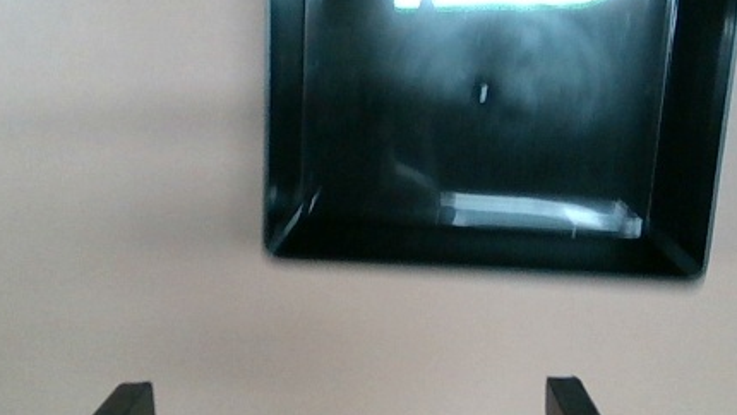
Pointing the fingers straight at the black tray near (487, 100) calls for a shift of 9 centimetres to the right and 6 centimetres up.
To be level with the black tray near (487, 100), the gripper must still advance 40 centimetres.
